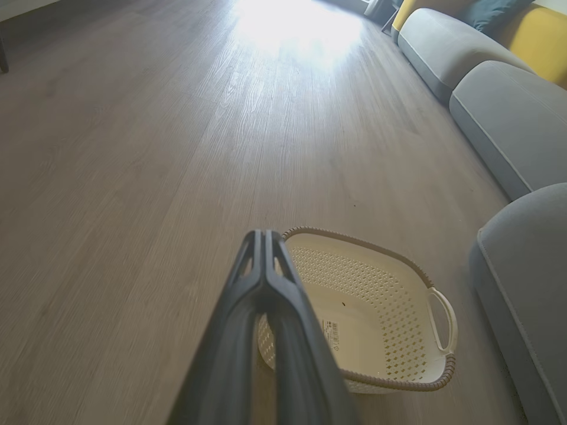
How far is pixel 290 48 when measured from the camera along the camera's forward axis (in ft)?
5.069

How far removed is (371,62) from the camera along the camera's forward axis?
183.4 cm

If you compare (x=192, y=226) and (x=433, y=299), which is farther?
(x=192, y=226)

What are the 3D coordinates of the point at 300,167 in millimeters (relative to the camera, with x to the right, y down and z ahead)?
(49, -136, 875)

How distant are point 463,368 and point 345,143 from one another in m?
0.744

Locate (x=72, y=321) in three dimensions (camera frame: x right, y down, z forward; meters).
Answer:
(-0.328, 0.171, 0.431)

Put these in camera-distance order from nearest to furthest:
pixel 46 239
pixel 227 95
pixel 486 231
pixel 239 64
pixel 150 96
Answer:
pixel 46 239 → pixel 486 231 → pixel 150 96 → pixel 227 95 → pixel 239 64

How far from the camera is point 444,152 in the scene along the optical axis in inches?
49.88

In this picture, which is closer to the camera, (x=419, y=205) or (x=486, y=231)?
(x=486, y=231)

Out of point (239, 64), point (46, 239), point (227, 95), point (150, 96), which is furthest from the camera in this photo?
point (239, 64)

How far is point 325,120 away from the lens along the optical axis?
3.685 feet

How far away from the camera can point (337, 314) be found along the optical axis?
584mm

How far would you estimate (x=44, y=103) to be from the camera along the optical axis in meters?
0.708

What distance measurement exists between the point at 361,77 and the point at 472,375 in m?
1.469

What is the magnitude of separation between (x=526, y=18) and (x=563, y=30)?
33.0 centimetres

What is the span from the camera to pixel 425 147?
1.242 metres

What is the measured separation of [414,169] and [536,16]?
64.57 inches

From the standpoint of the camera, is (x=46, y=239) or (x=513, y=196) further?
(x=513, y=196)

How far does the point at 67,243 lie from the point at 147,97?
55.0 cm

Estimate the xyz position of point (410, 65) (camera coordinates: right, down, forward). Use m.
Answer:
(0.918, -1.065, 2.070)

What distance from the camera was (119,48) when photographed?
100.6cm

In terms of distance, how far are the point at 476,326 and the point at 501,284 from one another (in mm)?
130

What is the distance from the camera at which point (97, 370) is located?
1.323ft
